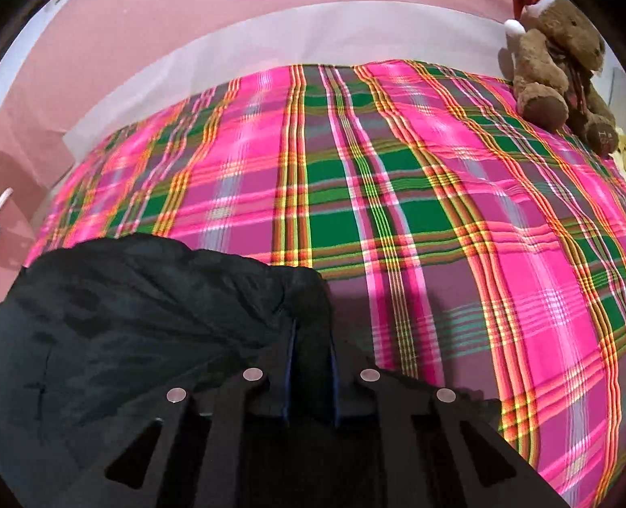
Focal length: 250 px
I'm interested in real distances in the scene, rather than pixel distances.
Between point column 488, row 361 and point column 190, row 73, what's the distance? No need to be exact. approx. 29 inches
Check whether the distance from the camera to point column 421, row 425 exceeds 5.5 inches. no
Is the distance from the camera to the plaid sheet at column 411, row 188 smaller than the distance from the camera to point column 473, row 284? It may not be in the frame, in which case answer 'none'. no
